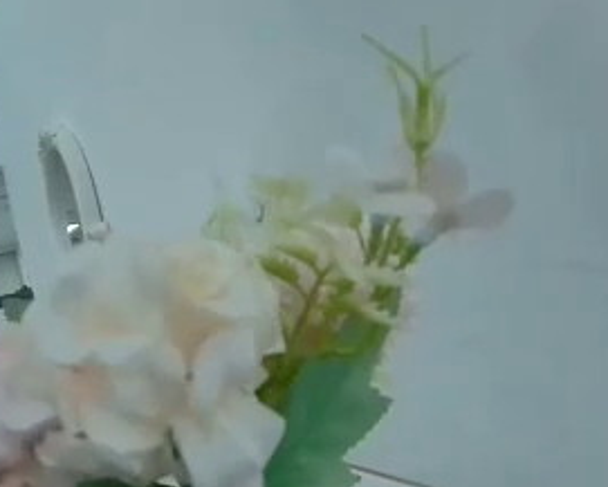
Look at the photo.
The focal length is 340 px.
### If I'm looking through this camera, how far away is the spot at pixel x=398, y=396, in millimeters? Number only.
367

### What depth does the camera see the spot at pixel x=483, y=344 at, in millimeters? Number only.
314

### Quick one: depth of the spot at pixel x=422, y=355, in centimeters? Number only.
35.1

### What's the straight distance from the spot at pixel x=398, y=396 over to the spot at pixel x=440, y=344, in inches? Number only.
3.1

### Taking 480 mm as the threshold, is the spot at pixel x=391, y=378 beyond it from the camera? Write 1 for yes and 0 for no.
0

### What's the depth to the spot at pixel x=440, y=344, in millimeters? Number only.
339

